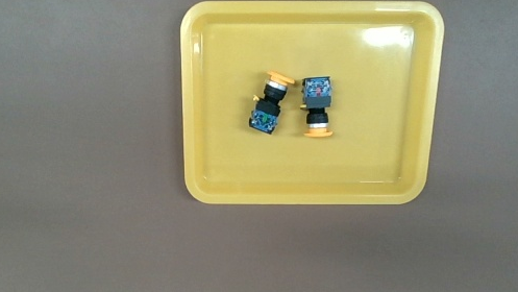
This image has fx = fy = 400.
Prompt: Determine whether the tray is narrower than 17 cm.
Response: no

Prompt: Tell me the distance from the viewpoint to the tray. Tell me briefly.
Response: 56.6 cm.

